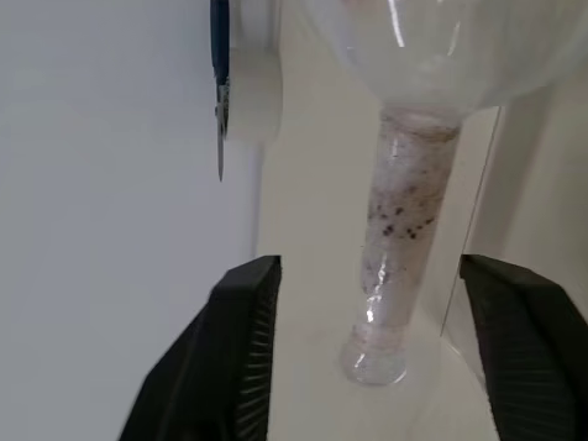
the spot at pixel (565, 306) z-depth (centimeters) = 7.1
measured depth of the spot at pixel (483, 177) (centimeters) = 15.2
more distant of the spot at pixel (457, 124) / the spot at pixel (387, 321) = spot at pixel (387, 321)
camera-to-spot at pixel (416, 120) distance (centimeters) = 9.1
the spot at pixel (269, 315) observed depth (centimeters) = 8.3
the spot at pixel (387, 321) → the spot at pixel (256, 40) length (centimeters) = 40.4
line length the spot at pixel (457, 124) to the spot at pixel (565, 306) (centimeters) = 3.7
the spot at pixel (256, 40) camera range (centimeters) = 47.4
